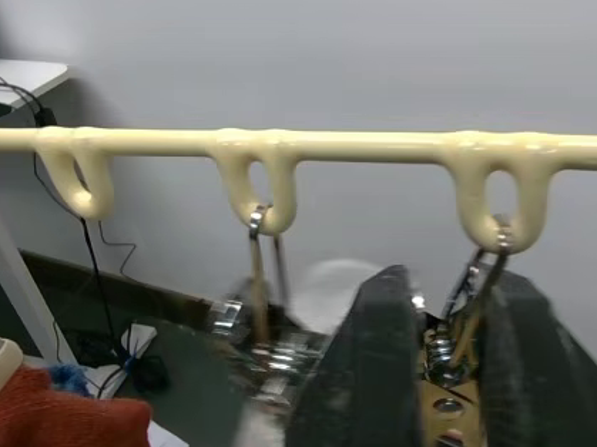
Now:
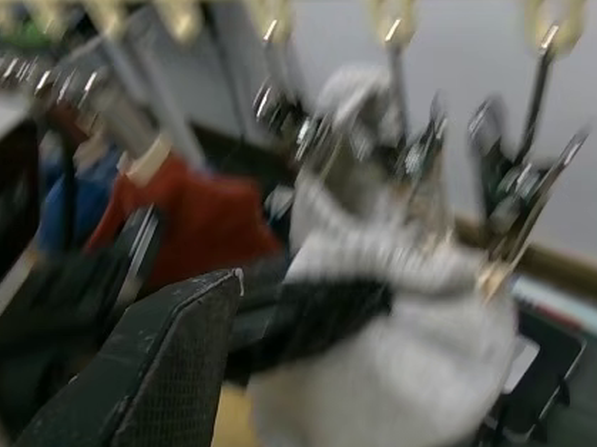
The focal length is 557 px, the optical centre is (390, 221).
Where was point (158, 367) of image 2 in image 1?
on the gripper
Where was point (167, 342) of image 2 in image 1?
on the gripper
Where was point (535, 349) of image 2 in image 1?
out of view
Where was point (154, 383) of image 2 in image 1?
on the gripper
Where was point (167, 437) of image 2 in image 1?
on the gripper
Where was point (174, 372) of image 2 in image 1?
on the gripper
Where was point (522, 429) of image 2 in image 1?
out of view
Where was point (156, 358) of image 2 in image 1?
on the gripper
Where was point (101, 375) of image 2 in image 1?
on the gripper
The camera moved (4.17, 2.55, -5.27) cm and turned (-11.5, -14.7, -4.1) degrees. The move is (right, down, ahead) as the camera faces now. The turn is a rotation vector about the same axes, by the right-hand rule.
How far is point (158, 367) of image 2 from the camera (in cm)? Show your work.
Same point in image 1: it moves with the camera, so can't triangulate
Depth by eye ~ 6.9 cm
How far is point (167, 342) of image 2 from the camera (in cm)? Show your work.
Same point in image 1: it moves with the camera, so can't triangulate
Depth by eye ~ 7.2 cm
